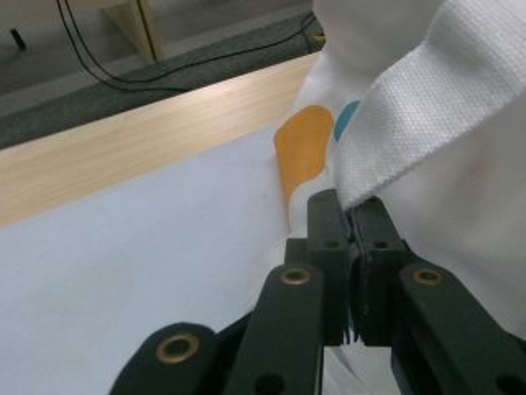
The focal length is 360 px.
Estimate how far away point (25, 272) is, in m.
0.228
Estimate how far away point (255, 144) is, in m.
0.305
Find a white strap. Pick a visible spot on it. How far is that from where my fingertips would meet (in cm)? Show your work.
Where the fingertips would meet: pixel (340, 218), depth ~ 11.2 cm
White strap: pixel (497, 43), depth ~ 7.6 cm
Ahead = object depth - fingertip depth = 7.6 - 11.2 = -3.6 cm
Right of the fingertips ~ 3.0 cm
Down from the fingertips ~ -3.9 cm
Total distance = sqrt(ahead**2 + right**2 + down**2) = sqrt((-3.6)**2 + 3.0**2 + (-3.9)**2) = 6.1 cm
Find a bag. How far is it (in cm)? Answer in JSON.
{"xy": [472, 112], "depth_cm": 8.2}
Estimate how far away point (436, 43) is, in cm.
8.4
